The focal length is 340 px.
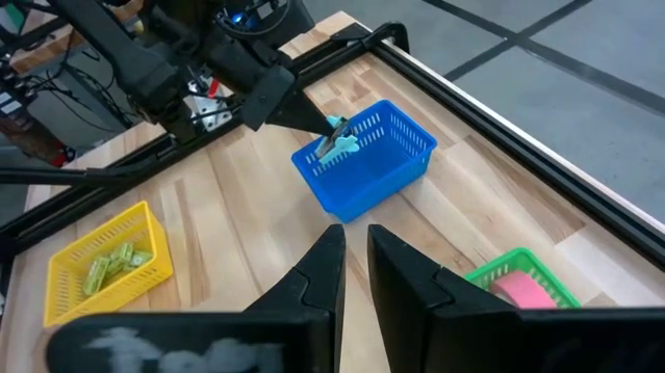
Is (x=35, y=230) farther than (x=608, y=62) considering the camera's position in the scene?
No

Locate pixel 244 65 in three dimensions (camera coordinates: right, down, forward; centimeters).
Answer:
(-8.2, -11.2, 31.2)

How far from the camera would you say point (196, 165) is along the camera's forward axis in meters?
0.581

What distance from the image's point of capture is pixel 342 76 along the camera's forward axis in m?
0.614

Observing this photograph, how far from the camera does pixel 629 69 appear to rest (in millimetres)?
1562

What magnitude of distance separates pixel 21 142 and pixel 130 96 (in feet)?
4.995

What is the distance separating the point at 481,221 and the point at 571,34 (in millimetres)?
1977

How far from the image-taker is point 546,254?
0.348 meters

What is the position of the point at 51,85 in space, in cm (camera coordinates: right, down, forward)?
(-119.7, -43.0, 142.1)

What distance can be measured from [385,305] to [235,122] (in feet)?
1.874

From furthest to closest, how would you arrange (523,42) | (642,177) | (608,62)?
(523,42), (608,62), (642,177)

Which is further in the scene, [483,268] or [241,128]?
[241,128]

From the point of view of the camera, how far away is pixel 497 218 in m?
0.383

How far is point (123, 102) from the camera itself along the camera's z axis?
63.42 inches

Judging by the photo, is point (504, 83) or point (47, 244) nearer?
point (47, 244)

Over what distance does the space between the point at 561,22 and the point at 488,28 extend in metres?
0.371

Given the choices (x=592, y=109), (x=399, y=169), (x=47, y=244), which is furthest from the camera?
(x=592, y=109)

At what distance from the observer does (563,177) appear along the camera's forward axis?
37.7 cm

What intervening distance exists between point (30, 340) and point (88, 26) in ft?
1.416

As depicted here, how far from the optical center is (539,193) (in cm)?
38.7

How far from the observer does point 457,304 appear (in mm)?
60

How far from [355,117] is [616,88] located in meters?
1.677

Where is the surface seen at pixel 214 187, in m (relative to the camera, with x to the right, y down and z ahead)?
(-0.187, 0.002, 0.537)
